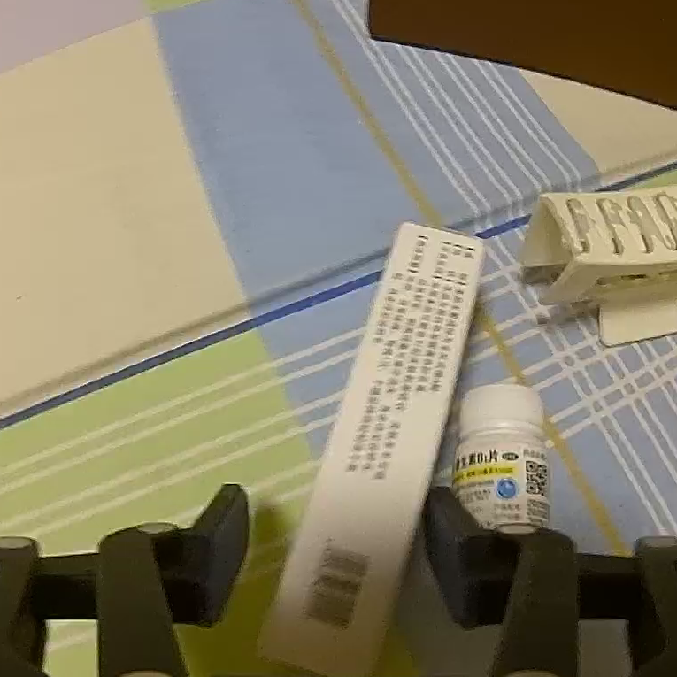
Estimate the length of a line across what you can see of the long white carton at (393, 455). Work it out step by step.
Physical span ≈ 2.2 cm
Opposite edges: (330, 434), (434, 470)
Span in the image = √((434 - 330)² + (470 - 434)²) = 110 px
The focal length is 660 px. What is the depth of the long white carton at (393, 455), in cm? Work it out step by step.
Depth = focal length × physical span / span in the image = 660 × 2.2 / 110 = 13.2 cm
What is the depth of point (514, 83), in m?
0.22
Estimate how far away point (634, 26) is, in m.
0.19
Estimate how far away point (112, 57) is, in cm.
22.5
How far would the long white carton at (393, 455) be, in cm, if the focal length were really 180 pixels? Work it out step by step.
Depth = focal length × physical span / span in the image = 180 × 2.2 / 110 = 3.6 cm
